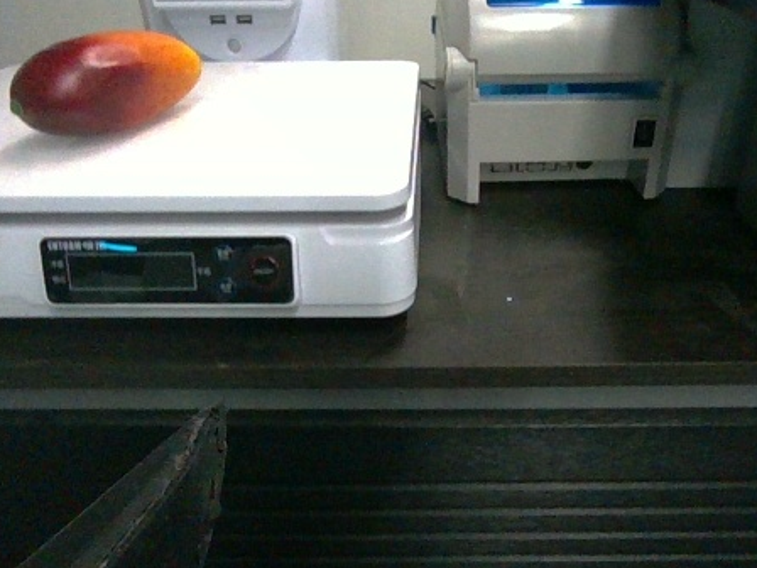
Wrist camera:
> On the screen, to get to the scale at (144,232), which vertical direction does the white-and-blue printer need to take?
Down.
> For the mango, the stationary target, which direction must the white-and-blue printer be moved horizontally in the image?
Left.
> To reach the white-and-blue printer, does the scale at (144,232) need to go left or right, judging by the image?
Right.
> To reach the scale at (144,232) in this image, which way should the mango go vertically?
Down.
